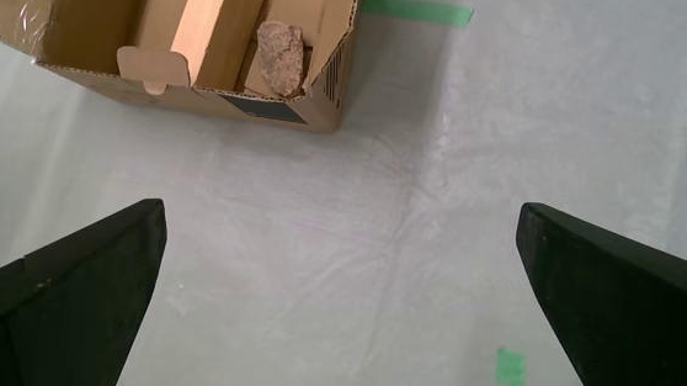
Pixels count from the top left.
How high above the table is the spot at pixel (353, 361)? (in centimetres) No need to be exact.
0 cm
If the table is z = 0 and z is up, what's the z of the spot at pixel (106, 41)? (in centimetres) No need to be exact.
4 cm
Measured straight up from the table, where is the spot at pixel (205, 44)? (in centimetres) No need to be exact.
7 cm
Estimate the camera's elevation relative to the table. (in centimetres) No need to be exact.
39 cm
